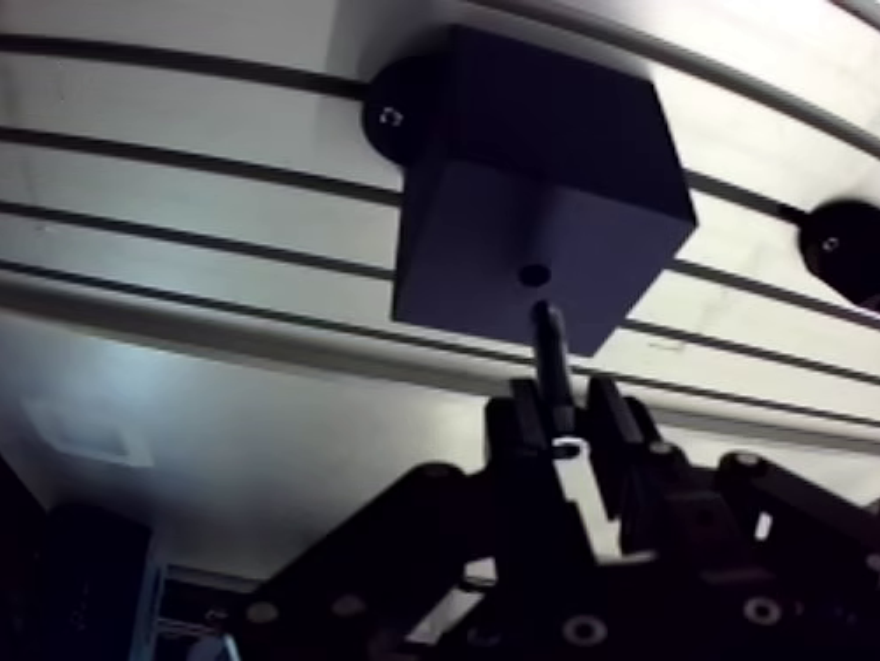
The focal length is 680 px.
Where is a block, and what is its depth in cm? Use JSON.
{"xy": [536, 166], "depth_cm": 17.5}
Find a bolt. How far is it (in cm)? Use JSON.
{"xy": [550, 347], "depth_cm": 18.7}
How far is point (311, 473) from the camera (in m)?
0.494
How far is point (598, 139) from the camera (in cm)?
19.0
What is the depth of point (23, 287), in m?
0.333
